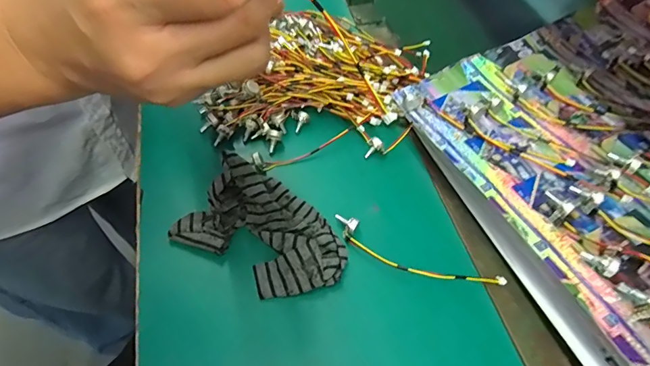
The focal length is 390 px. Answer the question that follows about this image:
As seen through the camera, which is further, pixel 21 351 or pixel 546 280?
pixel 21 351

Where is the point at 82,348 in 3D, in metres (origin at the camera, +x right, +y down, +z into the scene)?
(-0.625, 0.425, 1.015)

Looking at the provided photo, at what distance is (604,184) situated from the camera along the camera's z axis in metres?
0.338

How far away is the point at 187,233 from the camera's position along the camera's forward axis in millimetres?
367

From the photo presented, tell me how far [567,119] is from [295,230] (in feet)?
0.953

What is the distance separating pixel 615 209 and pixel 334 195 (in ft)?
0.863

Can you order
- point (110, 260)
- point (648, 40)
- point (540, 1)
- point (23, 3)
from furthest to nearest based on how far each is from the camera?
point (540, 1)
point (110, 260)
point (648, 40)
point (23, 3)

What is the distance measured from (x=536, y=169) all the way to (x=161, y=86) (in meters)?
0.327

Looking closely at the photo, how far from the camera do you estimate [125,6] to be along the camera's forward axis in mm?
133

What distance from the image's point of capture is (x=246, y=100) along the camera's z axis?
45.1 cm

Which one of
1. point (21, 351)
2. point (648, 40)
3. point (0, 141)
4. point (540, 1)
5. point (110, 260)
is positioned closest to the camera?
point (0, 141)

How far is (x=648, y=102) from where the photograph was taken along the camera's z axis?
1.311ft

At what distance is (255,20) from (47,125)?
1.268 feet

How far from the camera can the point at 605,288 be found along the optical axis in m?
0.291

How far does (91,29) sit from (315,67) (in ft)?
1.093

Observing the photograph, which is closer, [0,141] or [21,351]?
[0,141]

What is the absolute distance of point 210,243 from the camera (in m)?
0.355

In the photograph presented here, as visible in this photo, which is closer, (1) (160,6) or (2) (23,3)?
(1) (160,6)

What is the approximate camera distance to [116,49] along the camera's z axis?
0.144m

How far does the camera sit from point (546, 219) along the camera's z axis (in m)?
0.328

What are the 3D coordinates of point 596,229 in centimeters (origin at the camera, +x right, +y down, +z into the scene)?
(22.0, 3.8, 31.8)

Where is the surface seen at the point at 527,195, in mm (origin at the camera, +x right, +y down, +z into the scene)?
(176, 11, 343)

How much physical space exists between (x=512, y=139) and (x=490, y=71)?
0.335ft
